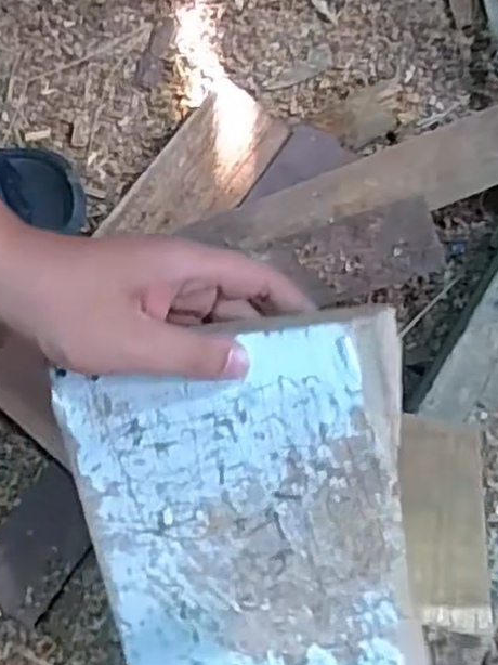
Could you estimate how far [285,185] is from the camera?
2.011ft

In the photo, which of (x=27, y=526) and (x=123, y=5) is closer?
(x=27, y=526)

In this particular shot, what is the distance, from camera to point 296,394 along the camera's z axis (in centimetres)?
37.7

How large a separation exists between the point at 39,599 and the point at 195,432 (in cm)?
24.4

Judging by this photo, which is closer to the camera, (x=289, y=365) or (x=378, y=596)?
(x=289, y=365)

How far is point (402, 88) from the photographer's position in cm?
69.8

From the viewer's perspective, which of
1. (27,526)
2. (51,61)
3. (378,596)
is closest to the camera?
(378,596)

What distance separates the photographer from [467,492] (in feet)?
1.576

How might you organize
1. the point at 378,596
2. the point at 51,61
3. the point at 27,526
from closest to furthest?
the point at 378,596
the point at 27,526
the point at 51,61

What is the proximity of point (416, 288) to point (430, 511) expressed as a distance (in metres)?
0.222

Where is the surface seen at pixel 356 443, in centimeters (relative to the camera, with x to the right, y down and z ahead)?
(5.1, 5.3, 38.1)

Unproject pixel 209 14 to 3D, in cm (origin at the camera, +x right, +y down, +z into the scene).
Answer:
(-3.9, -31.1, 71.1)

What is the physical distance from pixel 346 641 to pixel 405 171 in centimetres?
35.0

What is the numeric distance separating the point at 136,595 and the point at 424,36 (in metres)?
0.564

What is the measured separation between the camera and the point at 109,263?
34.9 cm

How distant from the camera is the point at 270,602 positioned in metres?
0.427

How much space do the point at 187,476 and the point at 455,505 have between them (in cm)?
17.4

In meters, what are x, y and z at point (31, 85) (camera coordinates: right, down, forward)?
(-0.204, -0.233, 0.677)

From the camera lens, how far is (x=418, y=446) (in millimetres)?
494

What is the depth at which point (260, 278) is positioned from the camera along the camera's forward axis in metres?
0.366

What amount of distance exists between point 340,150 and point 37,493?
1.208 feet

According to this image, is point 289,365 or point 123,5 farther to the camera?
point 123,5

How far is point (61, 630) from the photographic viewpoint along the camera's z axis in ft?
1.842
